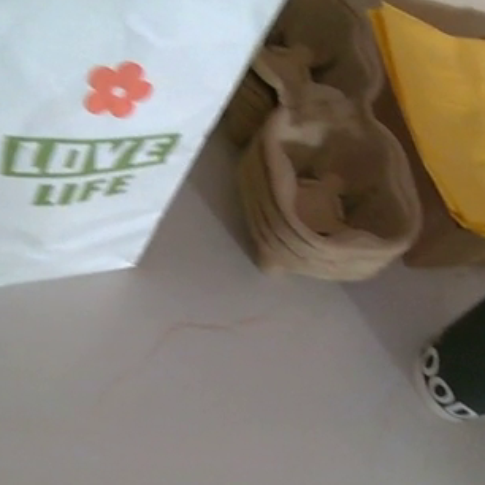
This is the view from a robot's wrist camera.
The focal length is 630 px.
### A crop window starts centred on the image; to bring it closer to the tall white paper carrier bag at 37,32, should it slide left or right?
Left

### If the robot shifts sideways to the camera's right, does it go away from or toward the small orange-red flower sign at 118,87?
Away from

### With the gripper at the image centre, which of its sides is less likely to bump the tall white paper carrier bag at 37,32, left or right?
Right

